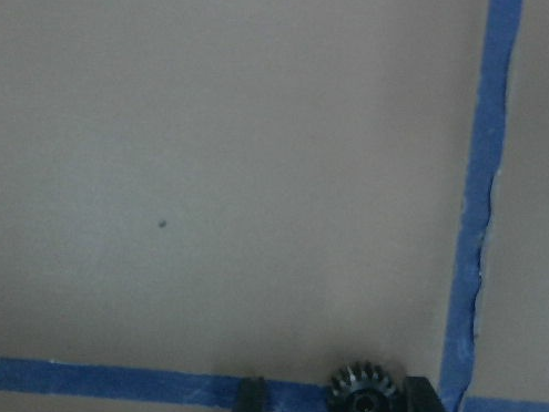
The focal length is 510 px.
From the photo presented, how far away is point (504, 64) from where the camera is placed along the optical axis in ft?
0.492

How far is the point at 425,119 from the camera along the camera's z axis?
0.151 m

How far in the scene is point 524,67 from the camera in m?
0.150

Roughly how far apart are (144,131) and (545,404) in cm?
14.6

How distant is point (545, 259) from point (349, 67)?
0.082 m

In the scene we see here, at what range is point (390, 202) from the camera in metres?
0.151

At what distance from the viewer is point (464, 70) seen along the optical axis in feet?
0.493

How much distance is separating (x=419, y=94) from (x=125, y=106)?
0.280 ft

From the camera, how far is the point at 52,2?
150 mm

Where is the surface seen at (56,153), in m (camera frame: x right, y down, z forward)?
(-0.063, -0.015, 0.151)

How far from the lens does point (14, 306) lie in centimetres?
15.2

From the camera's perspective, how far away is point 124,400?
0.153 meters

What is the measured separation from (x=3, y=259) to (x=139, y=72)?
6.7cm

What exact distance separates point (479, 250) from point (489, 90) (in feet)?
0.156

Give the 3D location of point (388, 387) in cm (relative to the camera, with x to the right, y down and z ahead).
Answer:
(3.3, 5.2, 14.5)

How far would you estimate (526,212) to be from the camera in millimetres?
151

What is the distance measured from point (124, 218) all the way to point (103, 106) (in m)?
0.033

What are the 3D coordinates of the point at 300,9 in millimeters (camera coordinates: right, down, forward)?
(7, -57, 150)
